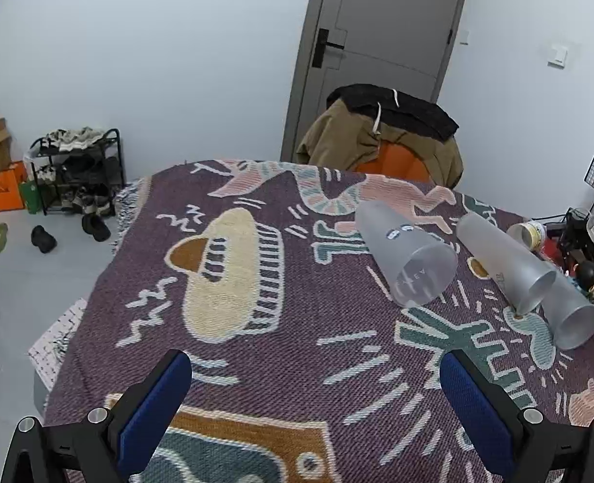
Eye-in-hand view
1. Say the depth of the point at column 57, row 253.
1.284 m
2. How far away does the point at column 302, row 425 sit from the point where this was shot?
0.203 m
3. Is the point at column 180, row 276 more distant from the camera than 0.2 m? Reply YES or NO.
YES
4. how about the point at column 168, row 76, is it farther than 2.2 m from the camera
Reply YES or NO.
NO
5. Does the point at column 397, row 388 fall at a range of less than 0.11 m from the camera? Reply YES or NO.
NO
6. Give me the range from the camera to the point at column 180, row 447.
0.170 m
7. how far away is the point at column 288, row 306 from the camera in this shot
0.304 m
